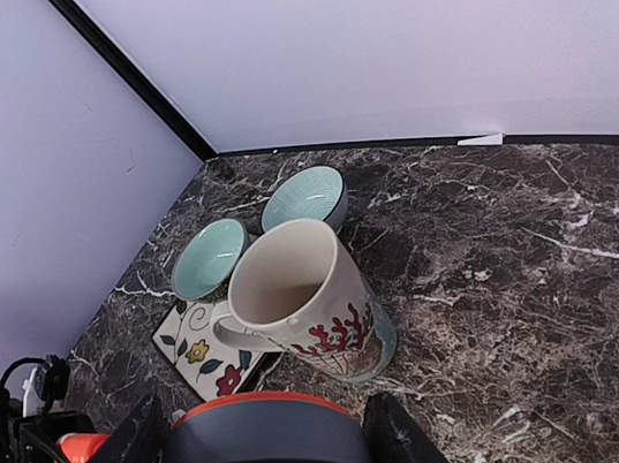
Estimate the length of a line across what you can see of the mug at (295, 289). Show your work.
Real size ~ 13.1 cm
Edge pixels: (234, 271), (388, 317)
Apparent size = sqrt((388 - 234)**2 + (317 - 271)**2) = 161 px
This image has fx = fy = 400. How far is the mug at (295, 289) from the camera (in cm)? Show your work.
Distance from the camera = focal length * real size / apparent size = 400 * 13.1 / 161 = 32.5 cm
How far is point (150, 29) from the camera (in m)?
0.64
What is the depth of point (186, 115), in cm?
85.0
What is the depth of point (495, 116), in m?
0.41
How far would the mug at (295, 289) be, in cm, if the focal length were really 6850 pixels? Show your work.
Distance from the camera = focal length * real size / apparent size = 6850 * 13.1 / 161 = 557.4 cm
